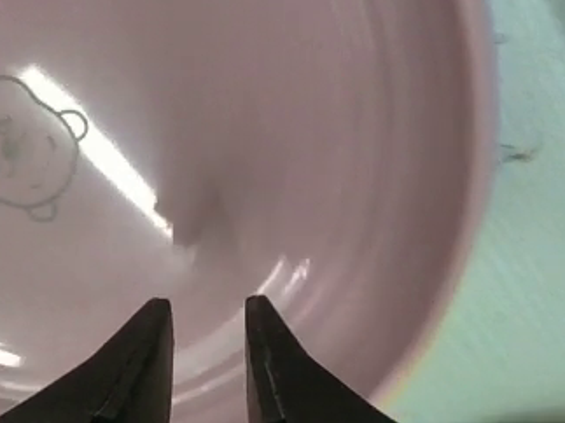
Range to the pink plate seen at (70, 60)? Round it.
Answer: 14 cm
For the log: distance between the point at (292, 117) and the point at (51, 91)? Round it.
Answer: 5 cm
